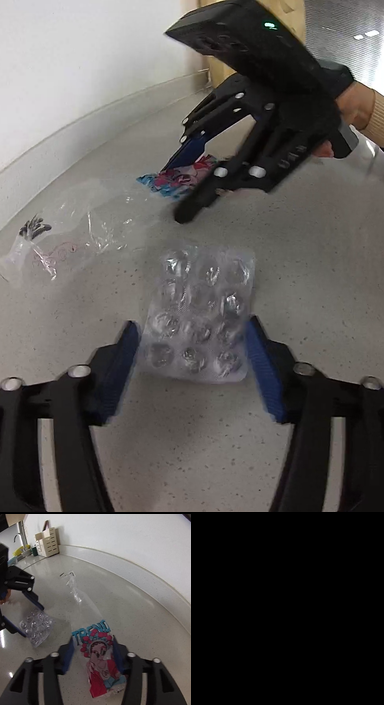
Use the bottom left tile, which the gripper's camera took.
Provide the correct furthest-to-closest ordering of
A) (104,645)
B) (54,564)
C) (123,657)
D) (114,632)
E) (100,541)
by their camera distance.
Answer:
(54,564), (100,541), (114,632), (104,645), (123,657)

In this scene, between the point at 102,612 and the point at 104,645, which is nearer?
the point at 104,645

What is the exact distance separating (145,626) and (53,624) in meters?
0.162

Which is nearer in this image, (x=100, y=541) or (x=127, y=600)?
(x=127, y=600)

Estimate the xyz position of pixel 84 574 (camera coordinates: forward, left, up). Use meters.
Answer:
(0.244, 0.030, 0.099)

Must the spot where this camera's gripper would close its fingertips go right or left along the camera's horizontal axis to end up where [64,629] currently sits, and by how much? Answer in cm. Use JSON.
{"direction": "left", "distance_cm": 4.4}

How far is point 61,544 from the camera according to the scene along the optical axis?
37.4 cm

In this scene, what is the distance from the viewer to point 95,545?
248mm

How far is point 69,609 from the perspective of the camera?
16.0cm

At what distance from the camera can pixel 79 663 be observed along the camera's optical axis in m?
0.103

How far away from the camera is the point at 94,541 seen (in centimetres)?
24.1

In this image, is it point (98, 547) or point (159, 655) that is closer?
point (159, 655)

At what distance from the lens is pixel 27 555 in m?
0.552

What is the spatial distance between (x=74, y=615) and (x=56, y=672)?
0.106 meters

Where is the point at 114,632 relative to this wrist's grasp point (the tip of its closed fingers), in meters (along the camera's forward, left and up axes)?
(0.008, -0.033, 0.009)

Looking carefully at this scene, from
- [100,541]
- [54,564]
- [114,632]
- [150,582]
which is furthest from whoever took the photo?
[54,564]

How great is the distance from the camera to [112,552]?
226mm

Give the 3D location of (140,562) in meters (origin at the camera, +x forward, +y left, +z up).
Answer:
(0.184, -0.111, 0.118)

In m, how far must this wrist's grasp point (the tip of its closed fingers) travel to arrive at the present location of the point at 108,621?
0.042

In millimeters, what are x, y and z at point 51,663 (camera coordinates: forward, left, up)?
(57, 35, -43)

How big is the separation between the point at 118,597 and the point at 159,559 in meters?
0.137

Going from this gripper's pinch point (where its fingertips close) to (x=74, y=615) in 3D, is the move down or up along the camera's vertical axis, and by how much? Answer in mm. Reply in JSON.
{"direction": "up", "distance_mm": 34}

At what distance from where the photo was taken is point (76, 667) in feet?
0.322

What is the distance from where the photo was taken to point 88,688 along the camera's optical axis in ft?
0.264

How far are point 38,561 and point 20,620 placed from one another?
0.381 m

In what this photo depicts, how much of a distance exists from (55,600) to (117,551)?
20.7cm
